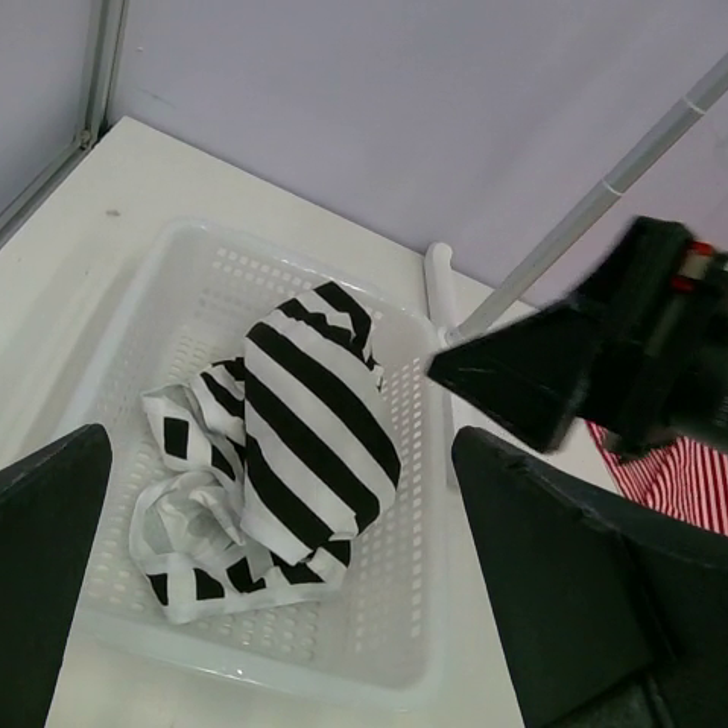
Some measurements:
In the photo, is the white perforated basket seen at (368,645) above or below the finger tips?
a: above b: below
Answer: b
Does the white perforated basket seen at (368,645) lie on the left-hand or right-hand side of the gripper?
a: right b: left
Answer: a
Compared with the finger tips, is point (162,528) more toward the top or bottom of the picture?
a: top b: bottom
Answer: b
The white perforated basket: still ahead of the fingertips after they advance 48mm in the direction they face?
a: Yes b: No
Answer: b
